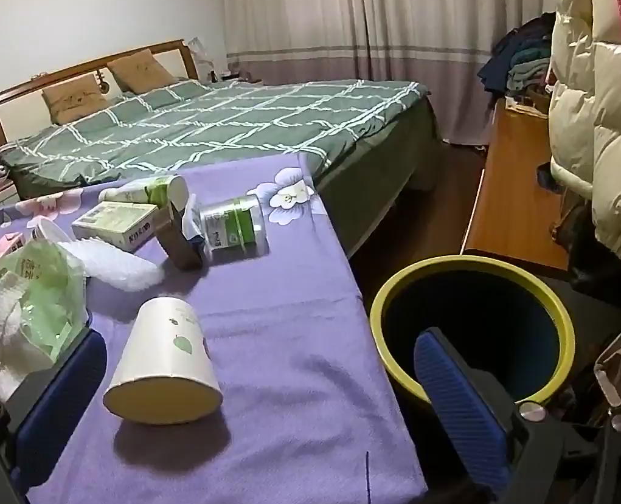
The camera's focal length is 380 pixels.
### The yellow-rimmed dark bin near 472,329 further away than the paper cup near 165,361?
yes

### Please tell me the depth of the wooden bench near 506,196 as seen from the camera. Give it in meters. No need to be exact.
0.85 meters

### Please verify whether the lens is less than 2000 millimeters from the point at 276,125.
yes

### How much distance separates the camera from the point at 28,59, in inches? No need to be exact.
68 inches

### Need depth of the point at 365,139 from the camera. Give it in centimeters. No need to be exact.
137 centimeters

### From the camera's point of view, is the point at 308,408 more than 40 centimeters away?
no

